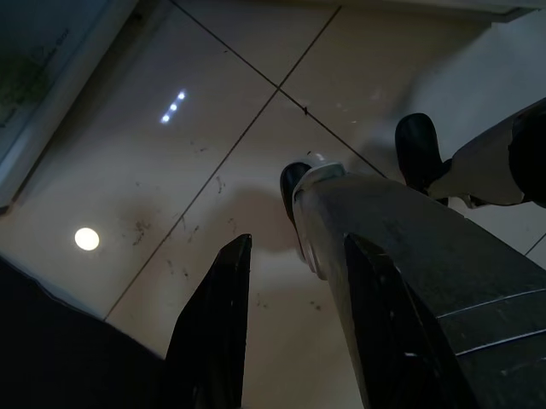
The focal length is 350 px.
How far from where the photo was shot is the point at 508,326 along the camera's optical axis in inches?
3.98

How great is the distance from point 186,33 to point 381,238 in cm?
54.4

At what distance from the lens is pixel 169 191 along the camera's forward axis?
614 millimetres

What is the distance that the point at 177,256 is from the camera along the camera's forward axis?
0.64m

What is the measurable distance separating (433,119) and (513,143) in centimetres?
31.5

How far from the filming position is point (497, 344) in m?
0.10

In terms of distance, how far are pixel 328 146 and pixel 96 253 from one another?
452 mm

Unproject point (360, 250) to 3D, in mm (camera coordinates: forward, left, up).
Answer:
(99, -24, -13)

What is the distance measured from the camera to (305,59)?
0.58 m

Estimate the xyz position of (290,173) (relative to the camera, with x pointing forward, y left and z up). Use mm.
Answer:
(605, -24, 53)

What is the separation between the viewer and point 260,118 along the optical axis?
0.59 m

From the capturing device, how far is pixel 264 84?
583mm

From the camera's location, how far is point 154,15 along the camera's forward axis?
21.81 inches

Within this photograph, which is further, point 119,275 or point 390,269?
point 119,275

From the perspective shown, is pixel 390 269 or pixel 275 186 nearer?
pixel 390 269

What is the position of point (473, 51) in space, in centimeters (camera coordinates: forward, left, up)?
(58.5, -33.0, 25.6)

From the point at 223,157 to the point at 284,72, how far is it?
6.85 inches

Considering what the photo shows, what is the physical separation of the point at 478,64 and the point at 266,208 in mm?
435

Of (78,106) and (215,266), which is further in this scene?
(78,106)

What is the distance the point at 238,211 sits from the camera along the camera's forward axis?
2.072 ft

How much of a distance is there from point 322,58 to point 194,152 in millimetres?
266
